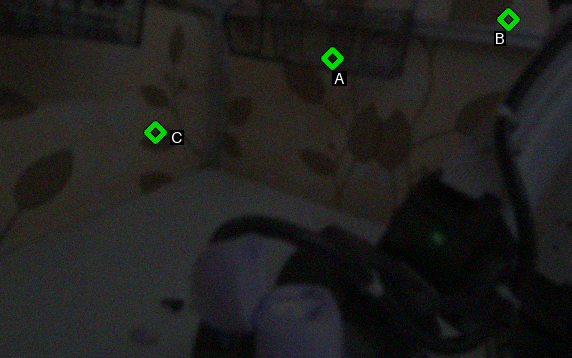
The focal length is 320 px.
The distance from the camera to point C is 0.768 m.
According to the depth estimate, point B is 0.565 m from the camera.
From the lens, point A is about 0.630 m away.
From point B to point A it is 0.337 m.
